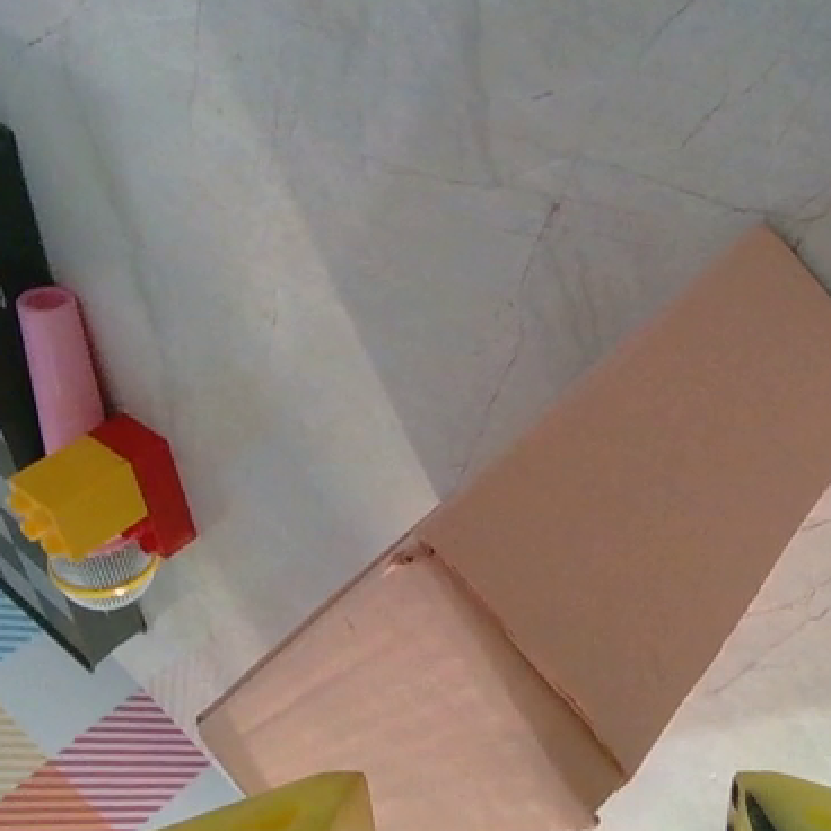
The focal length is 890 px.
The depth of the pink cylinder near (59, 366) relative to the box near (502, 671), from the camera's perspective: farther.
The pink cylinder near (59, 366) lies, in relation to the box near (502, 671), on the left side of it in the image.
